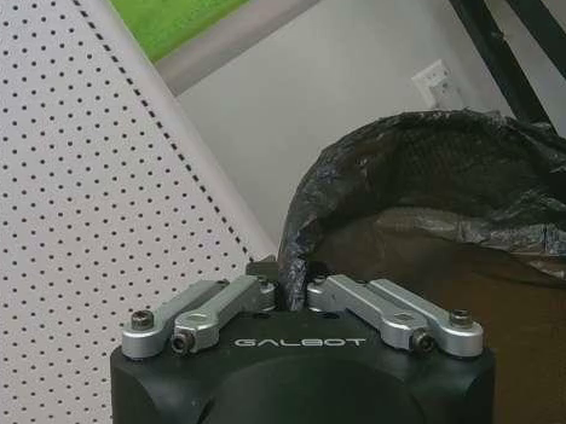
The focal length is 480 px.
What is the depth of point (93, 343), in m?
0.51
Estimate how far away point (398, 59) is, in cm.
106.5
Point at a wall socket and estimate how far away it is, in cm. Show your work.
Pixel: (437, 88)
Opposite edges: (423, 98), (454, 82)
Size in the image = √((454 - 423)² + (98 - 82)²) = 35 px
Physical size ≈ 7.3 cm
Distance from the camera = focal length × physical size / size in the image = 480 × 7.3 / 35 = 100.1 cm
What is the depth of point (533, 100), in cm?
95.7
